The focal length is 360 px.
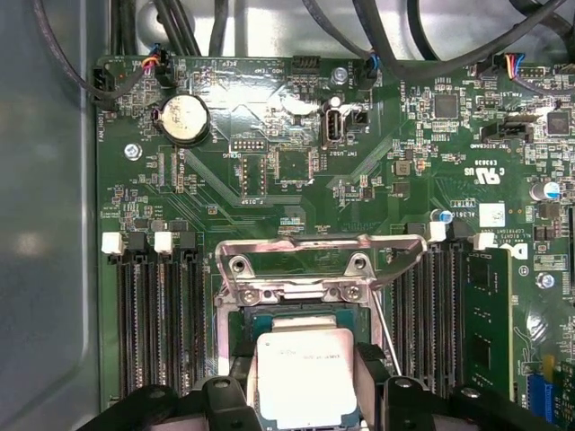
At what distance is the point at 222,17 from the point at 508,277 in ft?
0.58

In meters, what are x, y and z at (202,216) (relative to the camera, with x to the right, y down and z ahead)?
(-0.038, -0.002, 0.163)

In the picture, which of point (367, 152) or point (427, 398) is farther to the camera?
point (367, 152)

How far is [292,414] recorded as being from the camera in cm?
14.9

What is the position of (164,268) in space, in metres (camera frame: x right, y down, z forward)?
(-0.054, 0.021, 0.158)

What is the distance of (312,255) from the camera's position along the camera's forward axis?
0.17 meters

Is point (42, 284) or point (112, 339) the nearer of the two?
point (42, 284)

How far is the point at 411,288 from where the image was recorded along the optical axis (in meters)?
0.17

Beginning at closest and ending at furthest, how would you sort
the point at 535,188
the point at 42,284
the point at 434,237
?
the point at 42,284
the point at 434,237
the point at 535,188

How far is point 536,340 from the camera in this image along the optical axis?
6.85 inches

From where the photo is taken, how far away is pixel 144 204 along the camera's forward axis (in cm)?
16.1

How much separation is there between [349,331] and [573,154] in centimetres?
14.4

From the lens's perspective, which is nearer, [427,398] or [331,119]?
[427,398]

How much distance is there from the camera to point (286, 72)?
6.54 inches

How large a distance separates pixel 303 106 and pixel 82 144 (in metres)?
0.10

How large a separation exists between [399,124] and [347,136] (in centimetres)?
2.6

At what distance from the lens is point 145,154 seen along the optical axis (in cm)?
16.1

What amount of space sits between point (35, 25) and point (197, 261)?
104 mm

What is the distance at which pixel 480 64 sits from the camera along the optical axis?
170 mm

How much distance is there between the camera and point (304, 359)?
14.7cm

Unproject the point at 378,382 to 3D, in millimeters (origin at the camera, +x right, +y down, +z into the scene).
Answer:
(28, 50, 108)

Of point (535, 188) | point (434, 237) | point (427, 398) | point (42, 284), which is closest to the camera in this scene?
point (427, 398)

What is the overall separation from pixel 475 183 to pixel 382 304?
0.07 meters
